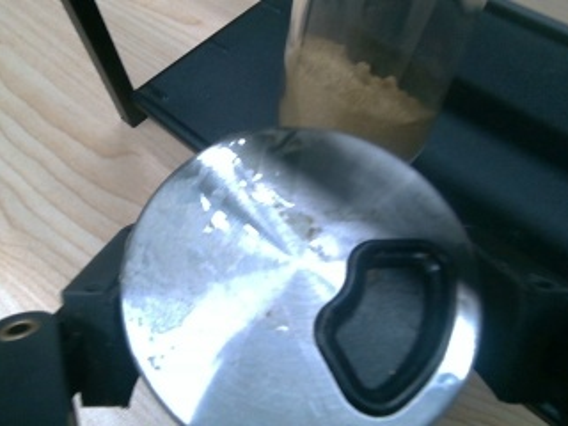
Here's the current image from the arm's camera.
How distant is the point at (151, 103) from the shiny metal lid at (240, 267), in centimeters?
15.4 centimeters
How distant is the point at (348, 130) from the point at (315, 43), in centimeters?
3.4 centimeters
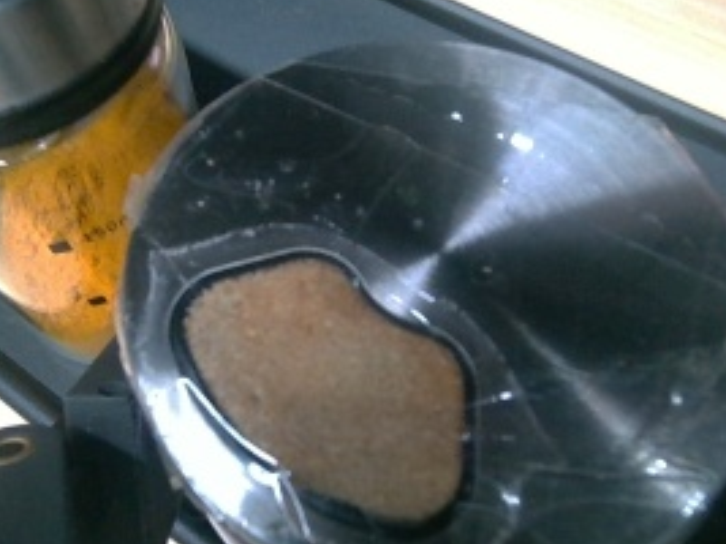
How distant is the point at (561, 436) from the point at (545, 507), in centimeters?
0.8 centimeters
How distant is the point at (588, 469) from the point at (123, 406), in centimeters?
5.7 centimeters
